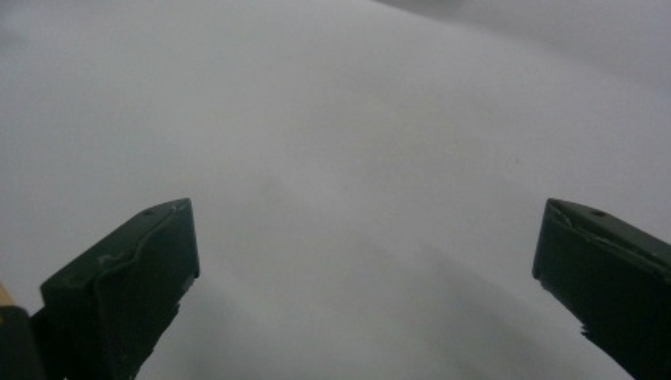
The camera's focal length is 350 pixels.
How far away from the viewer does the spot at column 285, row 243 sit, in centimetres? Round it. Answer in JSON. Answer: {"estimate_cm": 14}
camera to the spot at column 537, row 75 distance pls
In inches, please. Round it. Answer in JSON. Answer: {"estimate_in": 6}
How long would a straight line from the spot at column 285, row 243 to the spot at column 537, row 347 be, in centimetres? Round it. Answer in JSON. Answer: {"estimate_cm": 10}
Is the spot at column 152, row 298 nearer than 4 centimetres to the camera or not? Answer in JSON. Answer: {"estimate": false}
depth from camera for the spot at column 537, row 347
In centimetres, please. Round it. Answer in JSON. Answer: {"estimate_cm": 12}
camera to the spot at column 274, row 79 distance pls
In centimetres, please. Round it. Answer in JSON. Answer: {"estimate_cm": 19}
